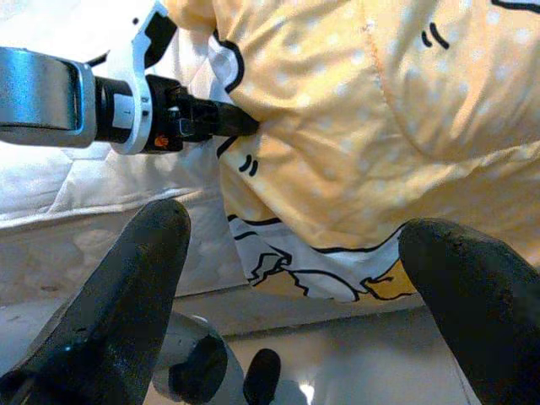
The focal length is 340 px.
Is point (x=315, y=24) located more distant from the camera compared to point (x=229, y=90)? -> No
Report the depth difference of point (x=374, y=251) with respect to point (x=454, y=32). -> The difference in camera distance, point (x=374, y=251) minus point (x=454, y=32), is 0.071 meters.
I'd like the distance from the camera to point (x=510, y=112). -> The estimated depth of point (x=510, y=112) from the camera is 0.263 meters.
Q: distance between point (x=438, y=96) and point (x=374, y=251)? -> Measured in 3D, the distance from point (x=438, y=96) to point (x=374, y=251) is 0.152 meters.
